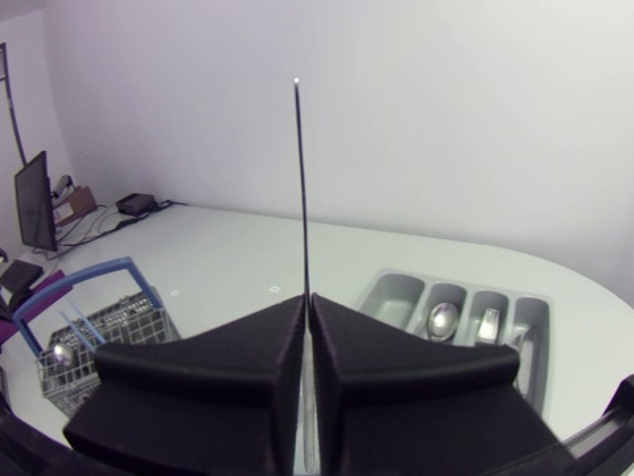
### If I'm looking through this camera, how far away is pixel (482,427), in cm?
3.5

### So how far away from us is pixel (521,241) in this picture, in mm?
537

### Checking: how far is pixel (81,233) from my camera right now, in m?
1.106

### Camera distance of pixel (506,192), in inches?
20.1

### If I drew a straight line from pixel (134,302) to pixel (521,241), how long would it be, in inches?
28.9

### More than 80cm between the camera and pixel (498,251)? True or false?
False

